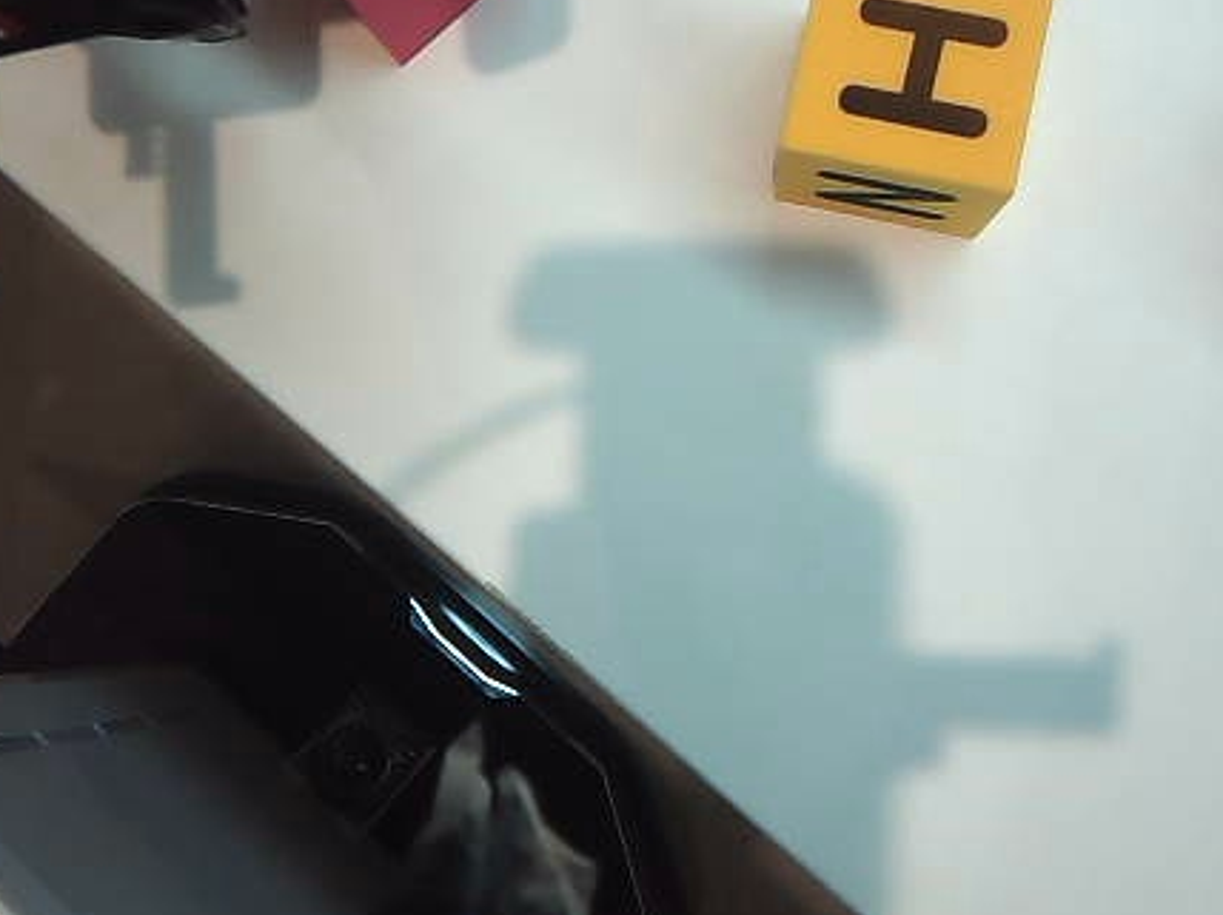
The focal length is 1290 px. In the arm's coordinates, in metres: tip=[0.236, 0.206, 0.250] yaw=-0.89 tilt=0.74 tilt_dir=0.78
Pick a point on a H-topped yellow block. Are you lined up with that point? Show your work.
H-topped yellow block: at (910, 106)
Where the gripper would land if it went straight down: (667, 639)
Error right in the picture ≈ 0.054 m
Error up in the picture ≈ 0.112 m
Picture right, in the arm's axes = (cos(yaw), sin(yaw)) = (cos(-0.89), sin(-0.89)) = (0.629, -0.777)
Picture up, in the arm's axes = (-sin(yaw), cos(yaw)) = (0.777, 0.629)
Move = error right × picture right + error up × picture up = 0.054 × (0.629, -0.777) + 0.112 × (0.777, 0.629) = (0.121, 0.028) m
Target = tip + move = (0.236, 0.206) + (0.121, 0.028) = (0.357, 0.234) m
Length of the move = √(0.121² + 0.028²) = 0.124 m
Lined up (within 0.02 m)? 0.124 ≥ 0.02, so no
